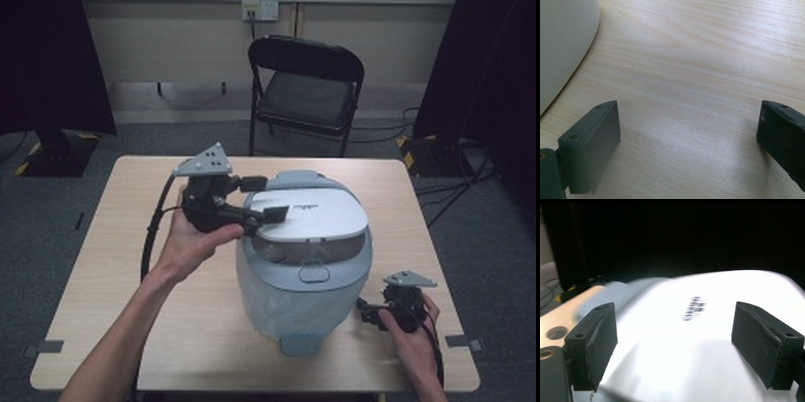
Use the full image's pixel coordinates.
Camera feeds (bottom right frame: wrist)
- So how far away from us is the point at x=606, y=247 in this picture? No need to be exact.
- 1.3 m
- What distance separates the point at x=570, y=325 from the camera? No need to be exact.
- 0.5 m
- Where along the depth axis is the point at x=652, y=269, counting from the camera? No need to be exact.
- 1.2 m
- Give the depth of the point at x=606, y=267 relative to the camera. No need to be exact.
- 1.4 m
